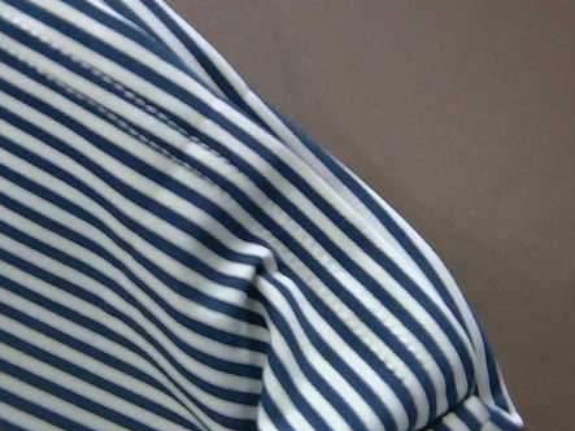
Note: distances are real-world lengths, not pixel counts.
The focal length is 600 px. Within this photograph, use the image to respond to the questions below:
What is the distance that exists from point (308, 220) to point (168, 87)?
0.049 meters

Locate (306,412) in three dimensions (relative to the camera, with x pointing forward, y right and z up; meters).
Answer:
(0.144, 0.005, -0.047)

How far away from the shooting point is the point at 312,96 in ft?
0.531

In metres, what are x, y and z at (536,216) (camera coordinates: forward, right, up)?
(0.170, 0.068, 0.000)

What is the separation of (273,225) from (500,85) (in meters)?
0.074

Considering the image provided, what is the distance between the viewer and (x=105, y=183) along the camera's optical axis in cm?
14.8

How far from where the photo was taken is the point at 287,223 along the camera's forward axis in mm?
154

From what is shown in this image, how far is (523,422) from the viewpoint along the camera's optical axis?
0.168 metres

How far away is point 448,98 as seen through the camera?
0.550 feet

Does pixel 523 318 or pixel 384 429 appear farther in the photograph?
pixel 523 318

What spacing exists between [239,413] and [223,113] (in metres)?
0.076

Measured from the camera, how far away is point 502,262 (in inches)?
6.64

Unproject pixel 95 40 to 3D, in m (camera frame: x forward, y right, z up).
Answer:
(0.147, -0.048, 0.044)

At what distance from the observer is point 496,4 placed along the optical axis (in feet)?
0.557

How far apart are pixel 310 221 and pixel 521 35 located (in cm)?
7.9

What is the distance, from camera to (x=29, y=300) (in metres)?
0.152

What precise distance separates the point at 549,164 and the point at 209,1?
10.2 centimetres

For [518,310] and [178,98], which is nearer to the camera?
[178,98]

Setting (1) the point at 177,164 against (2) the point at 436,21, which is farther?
(2) the point at 436,21

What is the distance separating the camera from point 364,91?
0.164 meters
